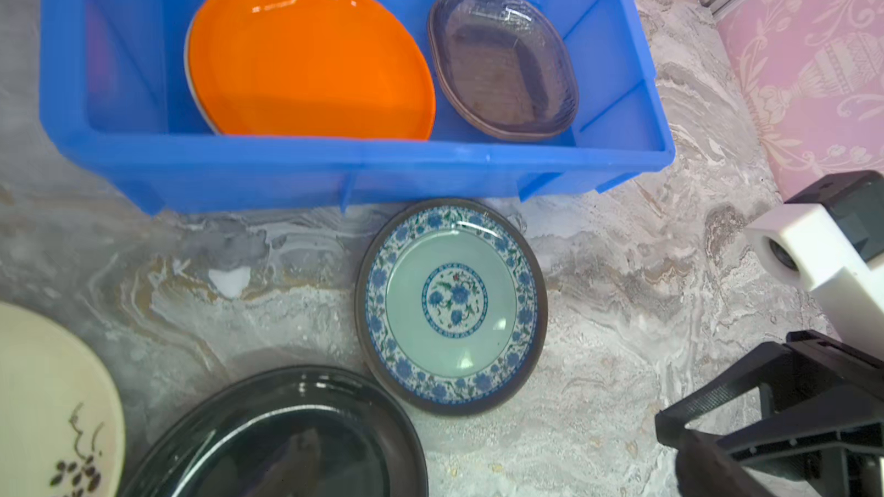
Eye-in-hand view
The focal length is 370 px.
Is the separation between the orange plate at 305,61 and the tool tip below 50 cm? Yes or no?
yes
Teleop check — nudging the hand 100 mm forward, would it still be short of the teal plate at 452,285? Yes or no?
yes
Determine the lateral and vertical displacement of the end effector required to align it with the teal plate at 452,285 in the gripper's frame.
left: 35 mm / down: 71 mm
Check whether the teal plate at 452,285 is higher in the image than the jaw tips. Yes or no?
yes
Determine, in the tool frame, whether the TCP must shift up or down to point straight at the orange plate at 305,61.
up
